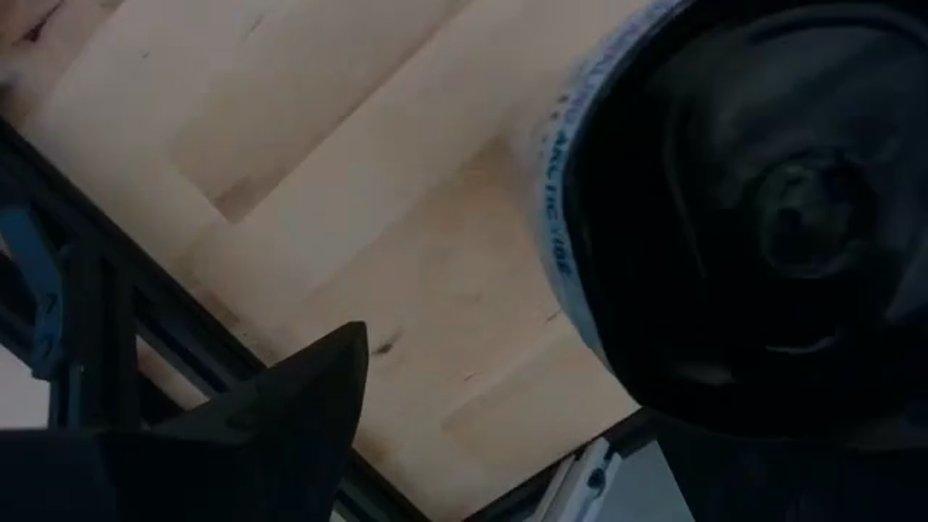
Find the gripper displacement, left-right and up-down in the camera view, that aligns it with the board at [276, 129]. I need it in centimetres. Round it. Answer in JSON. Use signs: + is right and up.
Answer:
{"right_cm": -9, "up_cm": 4}
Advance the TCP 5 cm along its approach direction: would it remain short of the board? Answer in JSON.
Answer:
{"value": true}
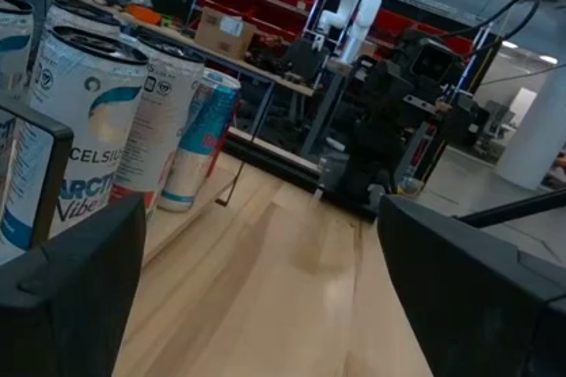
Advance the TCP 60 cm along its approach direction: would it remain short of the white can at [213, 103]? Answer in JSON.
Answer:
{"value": false}
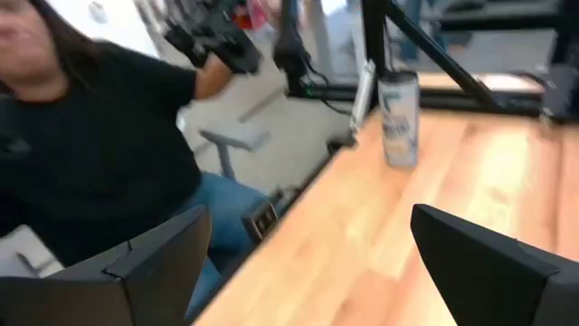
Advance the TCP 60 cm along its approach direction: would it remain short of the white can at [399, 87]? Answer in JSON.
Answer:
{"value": false}
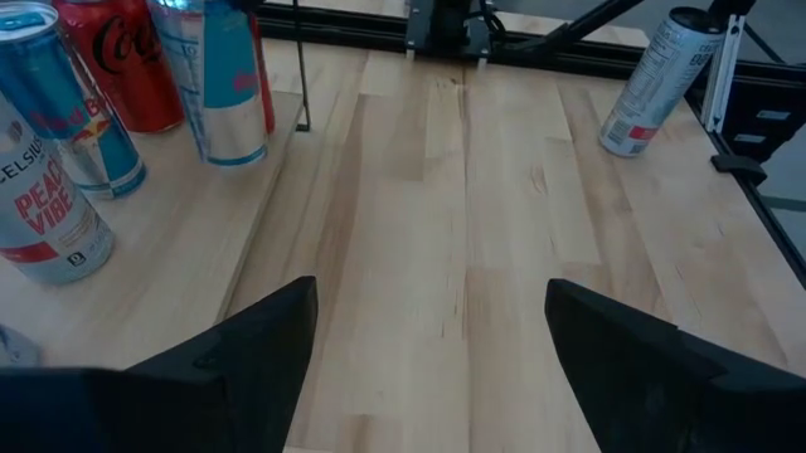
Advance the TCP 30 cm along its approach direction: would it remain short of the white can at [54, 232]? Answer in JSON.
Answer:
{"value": false}
